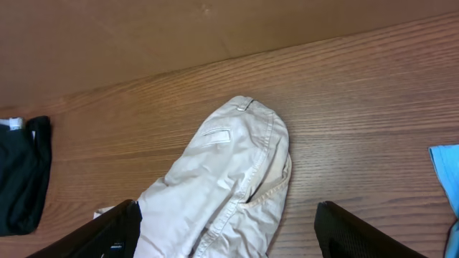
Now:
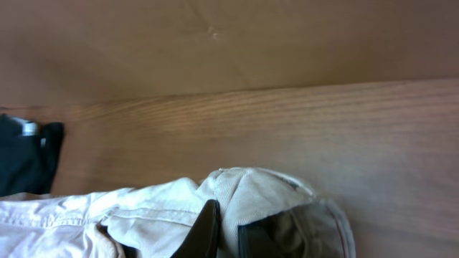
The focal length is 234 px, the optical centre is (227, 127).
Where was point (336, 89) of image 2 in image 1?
[295, 49]
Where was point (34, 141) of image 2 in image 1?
[25, 134]
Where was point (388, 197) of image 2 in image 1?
[339, 115]
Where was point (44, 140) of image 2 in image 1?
[34, 132]
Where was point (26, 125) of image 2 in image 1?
[11, 121]
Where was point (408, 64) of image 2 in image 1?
[340, 23]
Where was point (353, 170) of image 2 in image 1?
[315, 102]
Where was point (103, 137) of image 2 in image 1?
[97, 120]
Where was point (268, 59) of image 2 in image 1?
[245, 28]
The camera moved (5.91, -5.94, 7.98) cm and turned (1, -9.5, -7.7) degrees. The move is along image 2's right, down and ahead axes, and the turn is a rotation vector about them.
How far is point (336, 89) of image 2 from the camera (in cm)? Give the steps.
In image 1: (295, 49)
Lens distortion: small
Without the rotation = (295, 49) rotated by (-1, 9.5, 7.7) degrees = (350, 61)
Shift in y = 61 − 89 = -28 px
Pixels from centre = 61 − 127 = -66 px
Depth = (focal length × move down − pixels from centre × move ahead) / shift = (234 × (-5.94) − (-66) × 7.98) / (-28) = (-1389.96 − (-526.68)) / (-28) = -863.28 / (-28) = 30.8 cm
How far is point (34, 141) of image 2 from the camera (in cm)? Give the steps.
In image 1: (25, 134)
Lens distortion: small
Without the rotation = (25, 134) rotated by (-1, 9.5, 7.7) degrees = (85, 115)
Shift in x = 85 − 34 = 51 px
Pixels from centre = 85 − 227 = -142 px
Depth = (focal length × move right − pixels from centre × move ahead) / shift = (234 × 5.91 − (-142) × 7.98) / 51 = (1382.94 − (-1133.16)) / 51 = 2516.1 / 51 = 49.3 cm
